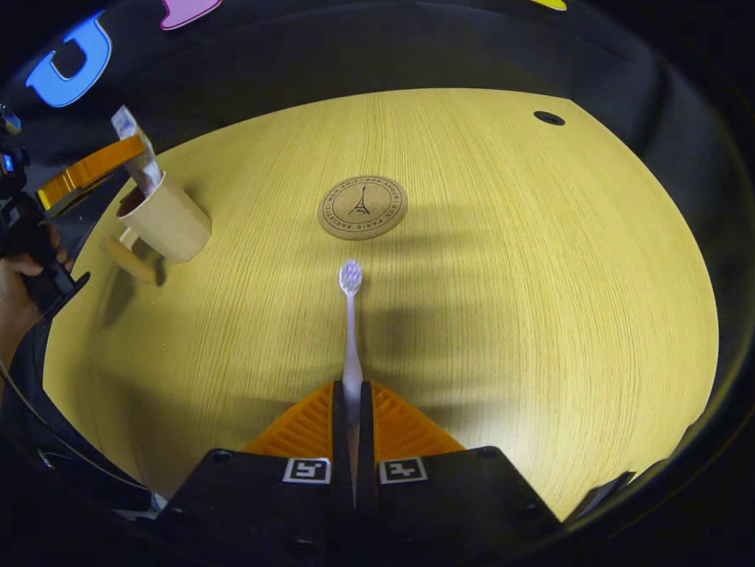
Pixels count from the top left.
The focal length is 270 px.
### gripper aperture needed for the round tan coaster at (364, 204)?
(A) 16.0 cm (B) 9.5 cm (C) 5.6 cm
(B) 9.5 cm

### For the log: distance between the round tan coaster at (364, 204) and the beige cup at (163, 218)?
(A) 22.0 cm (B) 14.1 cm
(A) 22.0 cm

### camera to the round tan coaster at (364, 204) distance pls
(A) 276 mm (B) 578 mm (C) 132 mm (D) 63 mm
(A) 276 mm

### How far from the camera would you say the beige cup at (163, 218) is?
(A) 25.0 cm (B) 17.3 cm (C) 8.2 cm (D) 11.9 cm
(A) 25.0 cm

